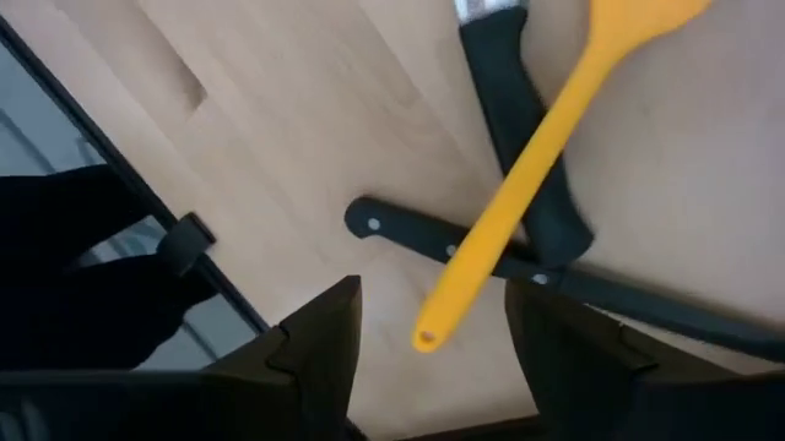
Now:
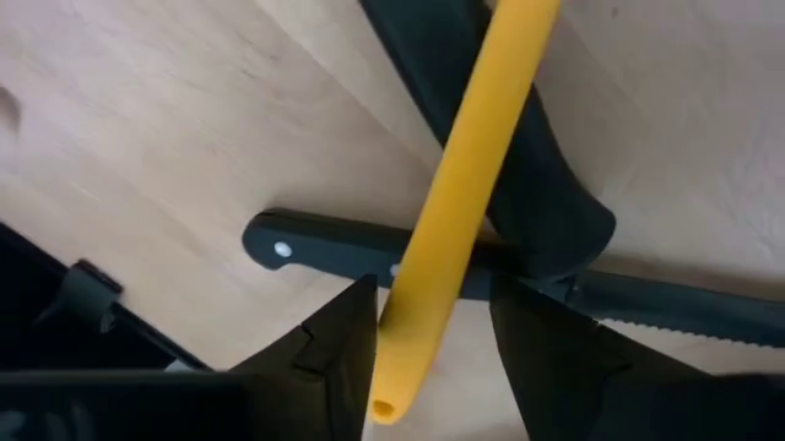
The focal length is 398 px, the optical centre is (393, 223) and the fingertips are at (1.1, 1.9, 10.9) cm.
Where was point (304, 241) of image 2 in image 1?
[393, 220]
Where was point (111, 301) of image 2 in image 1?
[201, 250]
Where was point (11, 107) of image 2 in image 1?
[197, 95]
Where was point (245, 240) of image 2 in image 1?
[347, 213]
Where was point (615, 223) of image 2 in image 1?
[593, 238]
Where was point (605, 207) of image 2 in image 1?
[588, 226]
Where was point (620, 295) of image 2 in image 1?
[593, 287]
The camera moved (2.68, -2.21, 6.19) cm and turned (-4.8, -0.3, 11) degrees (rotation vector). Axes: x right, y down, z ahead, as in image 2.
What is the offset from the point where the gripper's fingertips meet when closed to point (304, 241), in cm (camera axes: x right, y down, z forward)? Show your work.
Same point in image 1: (393, 220)
Lens distortion: small
With the camera's turn undone = (393, 220) rotated by (4.8, 0.3, -11) degrees = (391, 187)
Disparity in x = 391 - 304 = 87 px
Pixels from centre = 391 - 393 = -2 px
Depth = (focal length * move right - pixels from centre * move ahead) / disparity = (398 * 2.68 - (-2) * 6.19) / 87 = (1066.64 - (-12.38)) / 87 = 1079.02 / 87 = 12.4 cm
Right of the camera = (x - centre x) * depth / focal length = (304 - 393) * 12.4 / 398 = -2.8 cm
Down from the camera = (y - centre y) * depth / focal length = (241 - 223) * 12.4 / 398 = 0.6 cm
From the fingertips = (right, down, depth) - fingertips = (-2.8, 0.6, 12.4) - (1.1, 1.9, 10.9) = (-3.9, -1.3, 1.5) cm
Is that point where the fingertips would close? no
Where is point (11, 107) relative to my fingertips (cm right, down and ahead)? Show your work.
Same point in image 1: (197, 95)
Lens distortion: small
With the camera's turn undone = (197, 95) rotated by (4.8, 0.3, -11) degrees = (170, 99)
Disparity in x = 170 - 11 = 159 px
Pixels from centre = 170 - 393 = -223 px
Depth = (focal length * move right - pixels from centre * move ahead) / disparity = (398 * 2.68 - (-223) * 6.19) / 159 = (1066.64 - (-1380.37)) / 159 = 2447.01 / 159 = 15.4 cm
Right of the camera ≈ -15.0 cm
Down from the camera ≈ -4.6 cm
From the fingertips = (right, down, depth) - fingertips = (-15.0, -4.6, 15.4) - (1.1, 1.9, 10.9) = (-16.1, -6.5, 4.5) cm
Is that point where the fingertips would close? no
